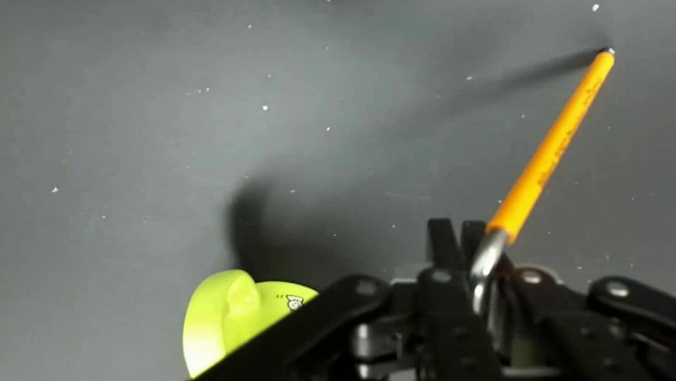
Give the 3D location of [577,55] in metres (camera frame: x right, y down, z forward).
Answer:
(0.110, -0.062, 0.236)

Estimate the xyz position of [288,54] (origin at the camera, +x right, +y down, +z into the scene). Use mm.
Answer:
(-22, -61, 237)

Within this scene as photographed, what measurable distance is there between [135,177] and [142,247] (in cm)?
4.3

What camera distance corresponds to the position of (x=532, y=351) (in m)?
0.107

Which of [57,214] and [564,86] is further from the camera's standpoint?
[57,214]

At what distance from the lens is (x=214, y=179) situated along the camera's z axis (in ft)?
0.882

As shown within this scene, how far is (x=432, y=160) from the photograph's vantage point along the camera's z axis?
26.2 centimetres

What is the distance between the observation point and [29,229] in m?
0.282

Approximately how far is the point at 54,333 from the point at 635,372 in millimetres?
324

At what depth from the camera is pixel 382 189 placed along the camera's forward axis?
0.889 ft

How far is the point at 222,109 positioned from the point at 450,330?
0.597 ft

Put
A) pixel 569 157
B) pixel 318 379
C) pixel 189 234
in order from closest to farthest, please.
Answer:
pixel 318 379
pixel 569 157
pixel 189 234

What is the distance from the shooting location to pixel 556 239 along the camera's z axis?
28.5 centimetres

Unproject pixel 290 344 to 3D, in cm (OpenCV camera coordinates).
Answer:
(-0.9, 3.0, 10.1)

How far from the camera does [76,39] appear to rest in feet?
0.770

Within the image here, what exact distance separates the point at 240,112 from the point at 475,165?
0.119 meters

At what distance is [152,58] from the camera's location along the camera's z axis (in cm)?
23.9

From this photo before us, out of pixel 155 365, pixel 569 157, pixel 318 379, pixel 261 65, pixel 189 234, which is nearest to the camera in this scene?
pixel 318 379

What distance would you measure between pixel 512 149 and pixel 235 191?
0.142 metres

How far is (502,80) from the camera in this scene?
0.242 metres

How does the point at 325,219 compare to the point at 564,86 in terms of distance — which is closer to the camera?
the point at 564,86

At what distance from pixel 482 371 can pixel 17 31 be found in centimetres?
23.9

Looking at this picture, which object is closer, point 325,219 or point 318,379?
point 318,379
